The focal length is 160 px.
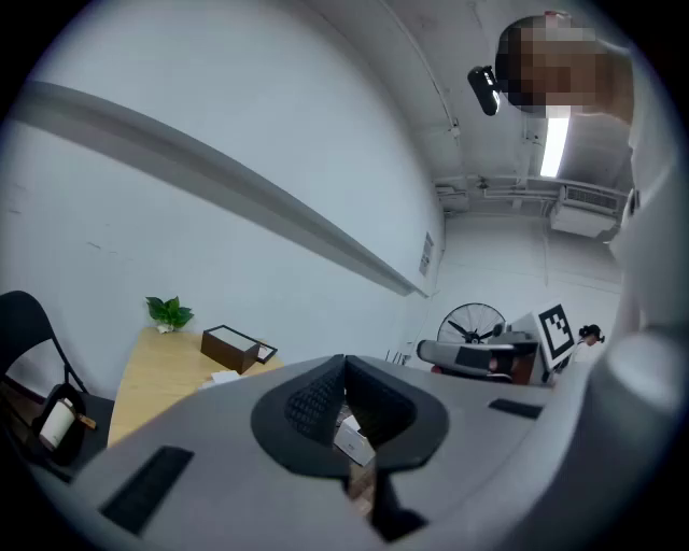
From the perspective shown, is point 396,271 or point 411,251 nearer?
point 396,271

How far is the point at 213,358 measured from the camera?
49.0 cm

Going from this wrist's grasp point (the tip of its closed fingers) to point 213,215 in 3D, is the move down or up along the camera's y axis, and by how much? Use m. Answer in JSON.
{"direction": "up", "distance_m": 0.322}

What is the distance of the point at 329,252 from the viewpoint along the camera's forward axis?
1116 millimetres

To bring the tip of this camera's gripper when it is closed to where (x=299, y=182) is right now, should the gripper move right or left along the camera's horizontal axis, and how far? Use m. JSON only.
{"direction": "left", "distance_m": 0.224}

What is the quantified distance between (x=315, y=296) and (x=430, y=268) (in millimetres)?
2001

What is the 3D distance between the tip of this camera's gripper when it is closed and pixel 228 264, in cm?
80.4

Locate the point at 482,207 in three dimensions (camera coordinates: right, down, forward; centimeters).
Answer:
(246.1, -122.6, 226.5)

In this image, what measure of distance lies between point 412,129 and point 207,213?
2.223 meters

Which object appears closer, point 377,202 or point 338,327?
point 377,202

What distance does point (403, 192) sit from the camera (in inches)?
56.82

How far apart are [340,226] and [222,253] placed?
640mm

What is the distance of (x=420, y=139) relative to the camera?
1562mm

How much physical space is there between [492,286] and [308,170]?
295.4cm

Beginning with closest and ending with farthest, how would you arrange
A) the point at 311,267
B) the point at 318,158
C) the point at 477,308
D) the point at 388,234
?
the point at 318,158, the point at 311,267, the point at 388,234, the point at 477,308

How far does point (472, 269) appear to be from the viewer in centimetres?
234.9

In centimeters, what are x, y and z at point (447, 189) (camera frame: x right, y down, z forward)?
(164.3, -138.0, 218.5)

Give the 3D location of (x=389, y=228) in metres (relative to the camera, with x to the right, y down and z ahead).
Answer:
(0.376, -0.400, 1.328)

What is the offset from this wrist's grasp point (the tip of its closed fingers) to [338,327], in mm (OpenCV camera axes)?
(-61, 377, 1190)

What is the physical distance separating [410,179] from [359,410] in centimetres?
198.1

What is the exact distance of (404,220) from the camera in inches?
59.93

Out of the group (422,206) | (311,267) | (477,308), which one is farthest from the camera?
(422,206)

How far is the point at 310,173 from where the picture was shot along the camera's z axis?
2.401 ft

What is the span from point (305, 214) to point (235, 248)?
414mm

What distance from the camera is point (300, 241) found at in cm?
94.1

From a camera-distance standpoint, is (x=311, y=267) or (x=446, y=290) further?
(x=446, y=290)

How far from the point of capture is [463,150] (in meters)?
1.439
